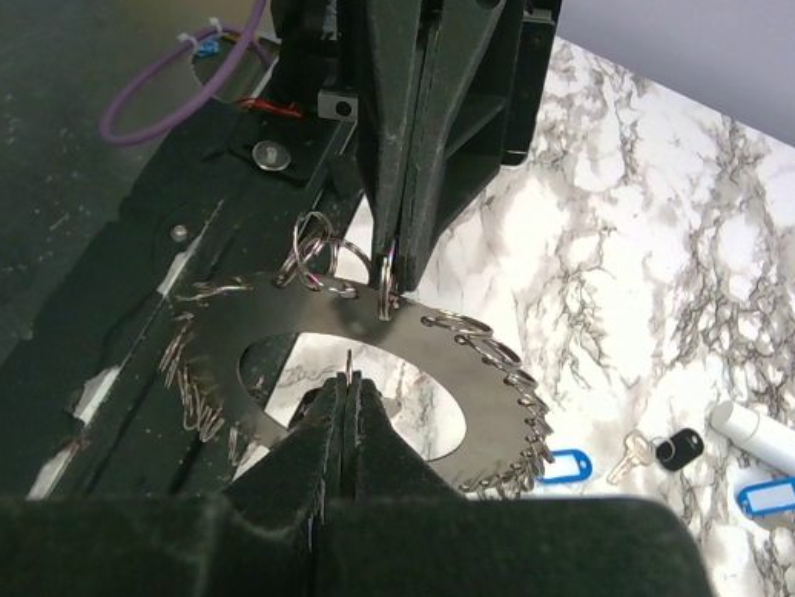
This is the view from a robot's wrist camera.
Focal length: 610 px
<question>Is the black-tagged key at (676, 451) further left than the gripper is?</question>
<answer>no</answer>
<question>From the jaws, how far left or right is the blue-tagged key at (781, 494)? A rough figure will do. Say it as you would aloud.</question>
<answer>right three hundred two millimetres</answer>
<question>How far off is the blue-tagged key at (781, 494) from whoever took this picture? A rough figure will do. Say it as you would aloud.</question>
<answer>four hundred thirty-three millimetres</answer>
